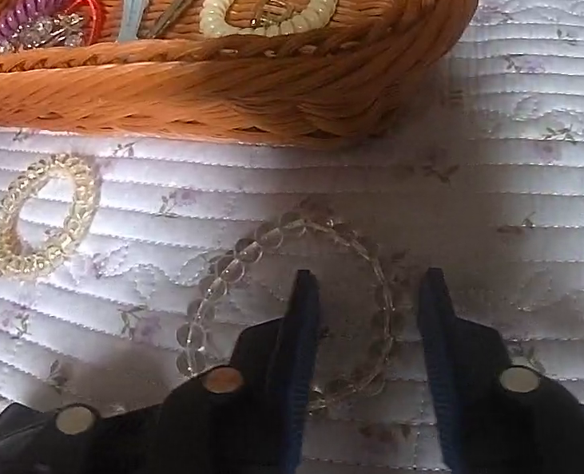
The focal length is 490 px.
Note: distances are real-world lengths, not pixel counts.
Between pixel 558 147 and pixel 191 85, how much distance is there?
0.112 metres

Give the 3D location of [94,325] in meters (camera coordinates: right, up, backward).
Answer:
(-0.063, -0.029, -0.146)

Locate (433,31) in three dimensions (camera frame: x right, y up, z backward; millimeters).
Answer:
(28, 41, -90)

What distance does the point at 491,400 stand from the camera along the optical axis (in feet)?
0.241

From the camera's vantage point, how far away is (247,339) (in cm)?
9.9

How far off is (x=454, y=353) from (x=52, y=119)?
17.8cm

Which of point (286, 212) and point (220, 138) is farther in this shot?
point (220, 138)

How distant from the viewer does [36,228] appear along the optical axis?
6.85 inches

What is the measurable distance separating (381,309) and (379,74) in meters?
0.061

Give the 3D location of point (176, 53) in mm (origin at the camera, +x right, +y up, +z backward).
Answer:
(-28, 41, -106)

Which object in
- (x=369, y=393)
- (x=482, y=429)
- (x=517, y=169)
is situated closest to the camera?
(x=482, y=429)

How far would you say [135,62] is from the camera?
10.8 centimetres

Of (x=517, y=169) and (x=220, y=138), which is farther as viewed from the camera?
(x=220, y=138)

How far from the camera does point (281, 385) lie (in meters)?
0.085

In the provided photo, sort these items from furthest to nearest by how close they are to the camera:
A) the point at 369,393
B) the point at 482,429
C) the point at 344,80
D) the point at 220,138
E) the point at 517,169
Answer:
the point at 220,138, the point at 517,169, the point at 369,393, the point at 344,80, the point at 482,429

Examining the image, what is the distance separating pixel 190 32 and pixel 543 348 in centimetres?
17.2

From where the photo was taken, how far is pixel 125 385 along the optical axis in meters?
0.133

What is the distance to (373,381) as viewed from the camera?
0.117m

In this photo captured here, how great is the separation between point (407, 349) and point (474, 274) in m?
0.027

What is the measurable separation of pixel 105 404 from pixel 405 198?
0.108m

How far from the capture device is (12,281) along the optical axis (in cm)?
16.3

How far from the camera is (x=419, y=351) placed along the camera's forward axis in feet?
0.386
